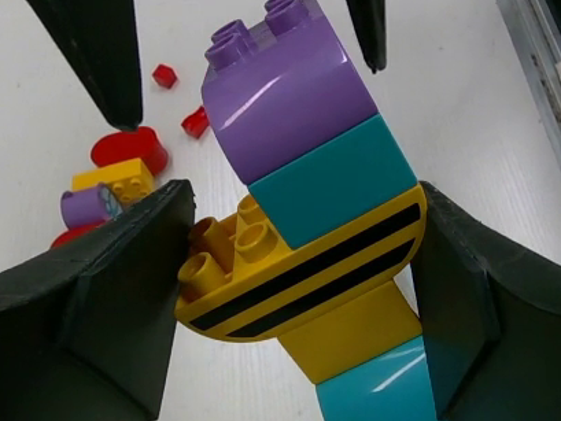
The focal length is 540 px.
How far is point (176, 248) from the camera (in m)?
0.132
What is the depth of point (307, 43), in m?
0.112
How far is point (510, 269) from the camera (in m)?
0.084
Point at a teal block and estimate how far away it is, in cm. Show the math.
Position in the image: (346, 177)
Endpoints: (270, 219), (398, 148)
Size in the image = √((398 - 270)² + (219 - 148)²) = 146 px
Actual size ≈ 3.1 cm
Distance = focal length · actual size / size in the image = 540 · 3.1 / 146 = 11.5 cm
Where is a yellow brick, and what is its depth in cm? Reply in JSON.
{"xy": [129, 180], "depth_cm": 47.4}
